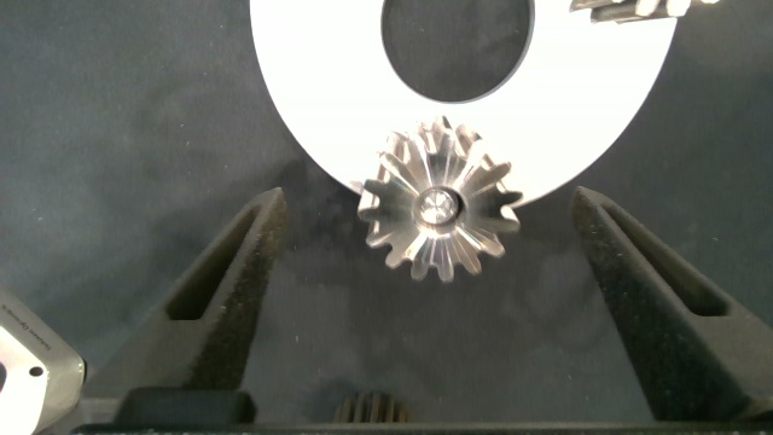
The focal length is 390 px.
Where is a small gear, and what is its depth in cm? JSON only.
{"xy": [436, 201], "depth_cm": 11.1}
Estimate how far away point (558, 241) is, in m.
0.17
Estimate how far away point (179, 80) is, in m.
0.15
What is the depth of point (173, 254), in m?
0.18
